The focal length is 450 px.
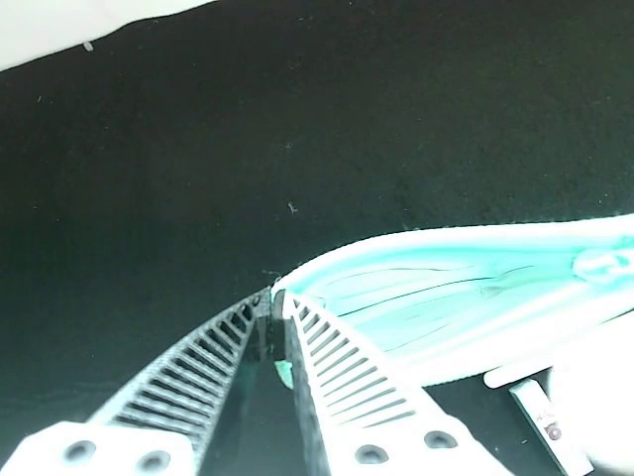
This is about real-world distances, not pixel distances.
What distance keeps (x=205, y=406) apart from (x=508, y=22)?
11.49 inches

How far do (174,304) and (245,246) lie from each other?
60 millimetres

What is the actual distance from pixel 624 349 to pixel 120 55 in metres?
0.35

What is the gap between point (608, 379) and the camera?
0.770 ft

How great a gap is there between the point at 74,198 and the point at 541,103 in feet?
1.01

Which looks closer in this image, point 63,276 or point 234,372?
point 234,372

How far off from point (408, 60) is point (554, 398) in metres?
0.22

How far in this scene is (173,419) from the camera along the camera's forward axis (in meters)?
0.09

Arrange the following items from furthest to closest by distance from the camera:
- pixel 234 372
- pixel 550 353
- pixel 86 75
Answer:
pixel 86 75
pixel 550 353
pixel 234 372

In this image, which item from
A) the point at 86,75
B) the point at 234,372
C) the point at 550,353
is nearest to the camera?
the point at 234,372

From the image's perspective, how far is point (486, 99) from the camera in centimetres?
28.2

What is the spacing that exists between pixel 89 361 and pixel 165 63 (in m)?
0.20

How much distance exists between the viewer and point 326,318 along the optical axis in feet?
0.39

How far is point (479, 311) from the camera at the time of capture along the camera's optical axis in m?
0.21

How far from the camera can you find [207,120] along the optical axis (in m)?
0.29

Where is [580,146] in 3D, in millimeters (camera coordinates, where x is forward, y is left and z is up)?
(277, -162, 58)

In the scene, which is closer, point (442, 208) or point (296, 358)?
point (296, 358)

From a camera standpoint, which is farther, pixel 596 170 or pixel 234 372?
pixel 596 170

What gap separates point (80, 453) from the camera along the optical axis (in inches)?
2.76

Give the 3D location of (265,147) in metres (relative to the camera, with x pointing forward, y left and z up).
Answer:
(0.293, 0.034, 0.060)

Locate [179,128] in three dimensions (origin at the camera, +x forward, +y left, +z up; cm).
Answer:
(29.7, 9.1, 7.3)

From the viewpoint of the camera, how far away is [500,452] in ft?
0.86

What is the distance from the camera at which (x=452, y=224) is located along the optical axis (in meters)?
0.28
